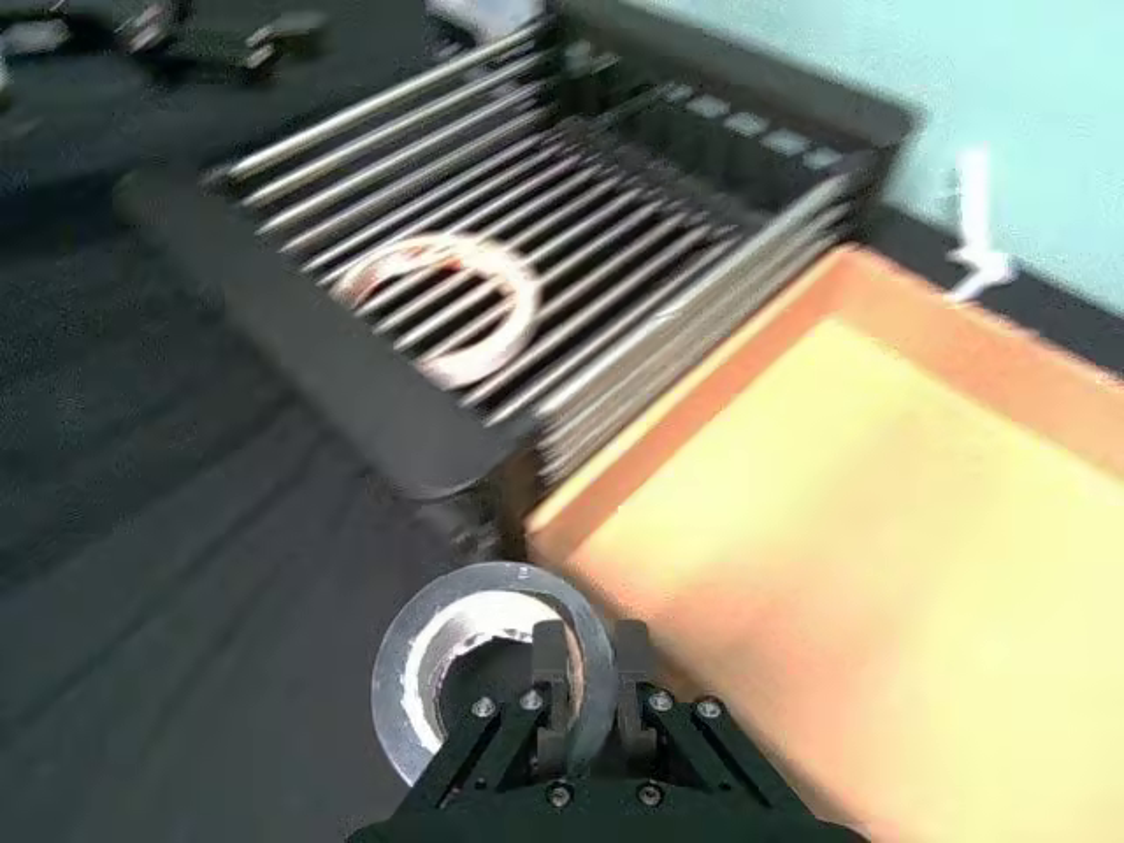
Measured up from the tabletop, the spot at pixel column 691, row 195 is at 0.7 in.
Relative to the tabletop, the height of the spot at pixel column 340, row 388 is 3.4 in.
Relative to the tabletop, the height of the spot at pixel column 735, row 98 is 3.1 in.
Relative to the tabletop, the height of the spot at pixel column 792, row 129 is 3.0 in.
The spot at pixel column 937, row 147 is 1.4 in above the tabletop.
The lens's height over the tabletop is 9.5 in.
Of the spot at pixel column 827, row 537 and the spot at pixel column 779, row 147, the spot at pixel column 779, row 147 is higher.
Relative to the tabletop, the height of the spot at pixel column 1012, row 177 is 1.4 in.
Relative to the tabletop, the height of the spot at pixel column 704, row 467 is 0.0 in.
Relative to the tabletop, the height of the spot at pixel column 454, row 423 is 3.5 in.
